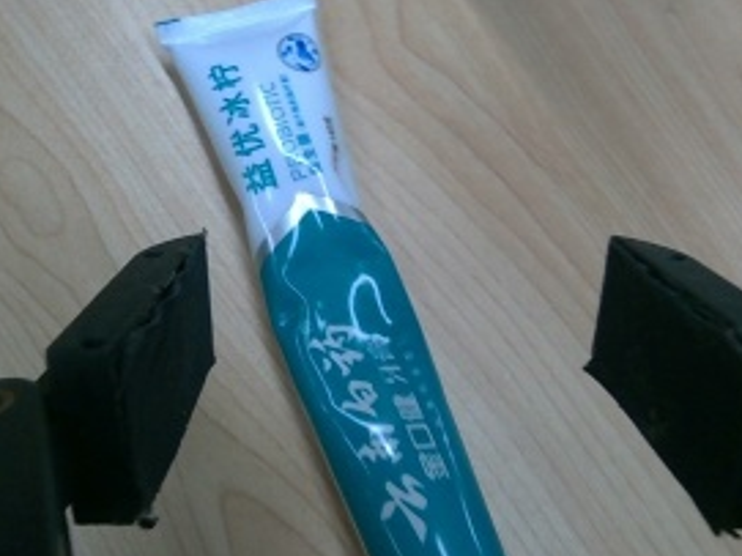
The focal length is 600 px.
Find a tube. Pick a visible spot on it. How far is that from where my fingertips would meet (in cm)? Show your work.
Where the fingertips would meet: pixel (399, 269), depth ≈ 11.2 cm
Tube: pixel (245, 50), depth ≈ 16.4 cm
Ahead = object depth - fingertip depth = 16.4 - 11.2 = 5.2 cm
Right of the fingertips ≈ -3.8 cm
Down from the fingertips ≈ -5.7 cm
Straight-line distance = √(ahead² + right² + down²) = √(5.2² + (-3.8)² + (-5.7)²) = 8.6 cm
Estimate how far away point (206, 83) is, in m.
0.162
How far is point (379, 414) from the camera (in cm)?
14.3
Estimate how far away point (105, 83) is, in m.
0.170
